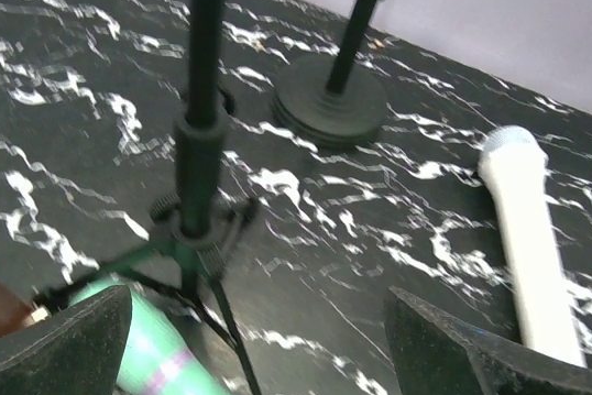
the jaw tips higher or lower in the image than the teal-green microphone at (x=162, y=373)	higher
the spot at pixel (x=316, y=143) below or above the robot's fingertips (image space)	above
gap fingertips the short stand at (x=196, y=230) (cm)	6.0
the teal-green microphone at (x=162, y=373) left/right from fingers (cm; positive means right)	-5.1
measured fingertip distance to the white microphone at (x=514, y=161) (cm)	29.8
